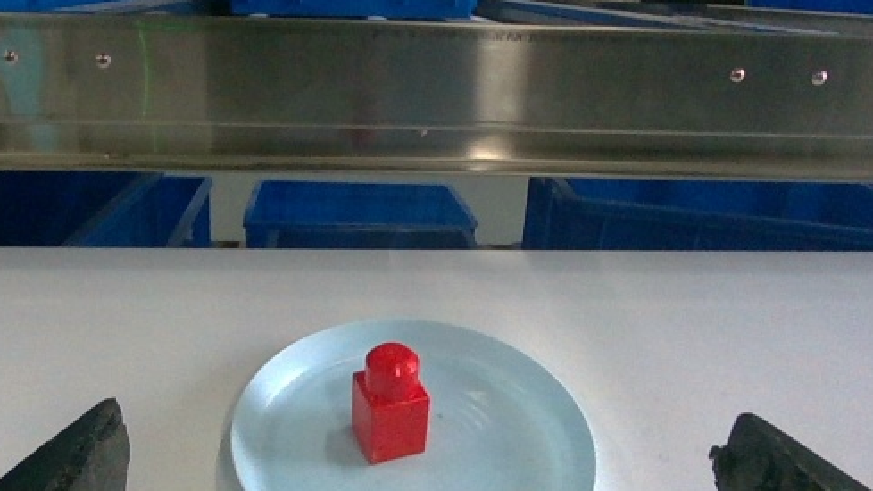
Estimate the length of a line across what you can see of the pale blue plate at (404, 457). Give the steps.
Actual span ≈ 17.7 cm
Edges: (231, 457), (595, 457)
Apparent span = 595 - 231 = 364 px
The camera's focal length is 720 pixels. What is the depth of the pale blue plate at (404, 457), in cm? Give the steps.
Depth = focal length × actual span / apparent span = 720 × 17.7 / 364 = 35.0 cm
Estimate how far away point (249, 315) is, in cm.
47.0
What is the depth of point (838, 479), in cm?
8.3
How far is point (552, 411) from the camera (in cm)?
38.5
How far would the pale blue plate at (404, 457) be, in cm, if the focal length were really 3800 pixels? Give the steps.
Depth = focal length × actual span / apparent span = 3800 × 17.7 / 364 = 184.8 cm
